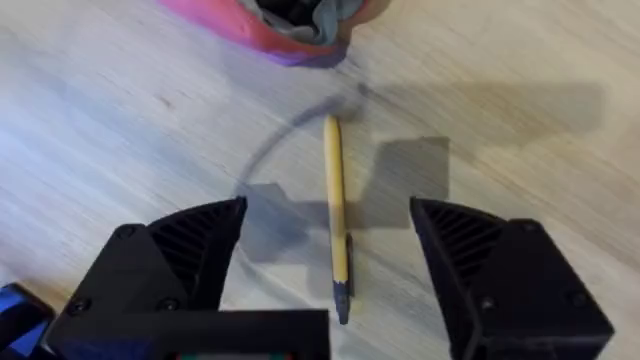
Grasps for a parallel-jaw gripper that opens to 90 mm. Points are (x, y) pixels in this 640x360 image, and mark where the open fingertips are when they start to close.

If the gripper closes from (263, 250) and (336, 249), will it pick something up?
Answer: No

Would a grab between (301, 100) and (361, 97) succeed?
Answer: No

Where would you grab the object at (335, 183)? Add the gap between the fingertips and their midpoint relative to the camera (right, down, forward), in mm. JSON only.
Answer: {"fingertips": [[314, 224], [362, 223]], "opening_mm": 33, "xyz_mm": [10, 34, 249]}

